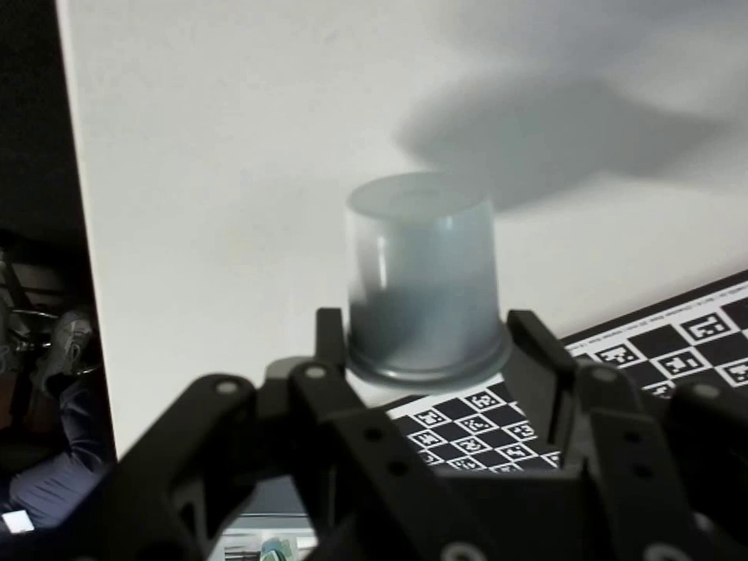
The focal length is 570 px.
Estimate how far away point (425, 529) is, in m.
0.073
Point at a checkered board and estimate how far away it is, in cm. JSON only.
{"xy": [725, 337], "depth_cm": 25.9}
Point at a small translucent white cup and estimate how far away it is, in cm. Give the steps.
Pixel: (427, 336)
Opposite edges: (429, 172), (429, 392)
Size in the image = 392 - 172 = 220 px
Real size: about 6.0 cm
Distance = focal length * real size / size in the image = 570 * 6.0 / 220 = 15.5 cm
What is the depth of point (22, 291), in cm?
187.2
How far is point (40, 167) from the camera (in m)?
1.463
